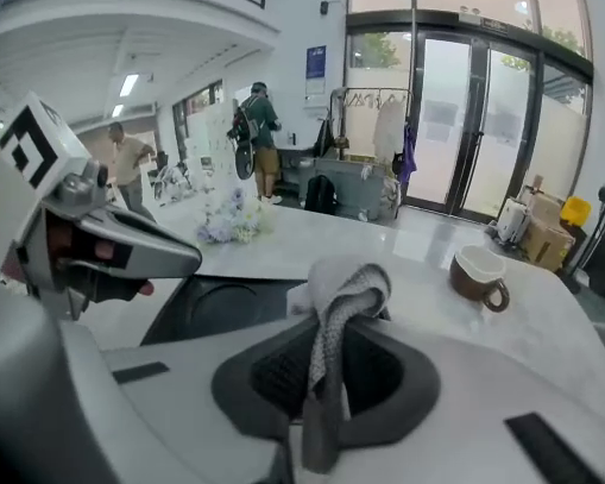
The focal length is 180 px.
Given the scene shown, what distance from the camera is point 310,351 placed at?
0.311 feet

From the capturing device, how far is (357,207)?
202.9 centimetres

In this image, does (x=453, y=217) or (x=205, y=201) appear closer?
(x=205, y=201)

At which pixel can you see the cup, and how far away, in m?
(478, 274), 0.205 m

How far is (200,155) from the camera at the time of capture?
3.708m

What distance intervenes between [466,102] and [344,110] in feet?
5.165

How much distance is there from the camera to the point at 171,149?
155.61 inches

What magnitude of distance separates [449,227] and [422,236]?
2032mm

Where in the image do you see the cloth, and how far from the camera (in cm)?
[339,297], 9.5 cm

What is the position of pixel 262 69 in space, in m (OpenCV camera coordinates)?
(-0.737, -2.630, 2.088)

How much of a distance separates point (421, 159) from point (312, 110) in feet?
5.388

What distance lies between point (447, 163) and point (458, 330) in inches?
97.83

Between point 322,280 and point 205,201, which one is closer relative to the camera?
point 322,280

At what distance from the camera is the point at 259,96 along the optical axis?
5.651 feet

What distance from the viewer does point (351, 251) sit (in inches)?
14.84

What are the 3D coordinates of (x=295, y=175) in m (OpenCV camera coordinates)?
(-0.123, -0.990, 2.585)

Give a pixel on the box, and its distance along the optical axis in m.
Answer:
[221,309], 0.193 m

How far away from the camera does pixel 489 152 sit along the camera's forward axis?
51.94 inches

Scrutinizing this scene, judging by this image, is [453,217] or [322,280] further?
[453,217]

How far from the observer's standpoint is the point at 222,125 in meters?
2.576
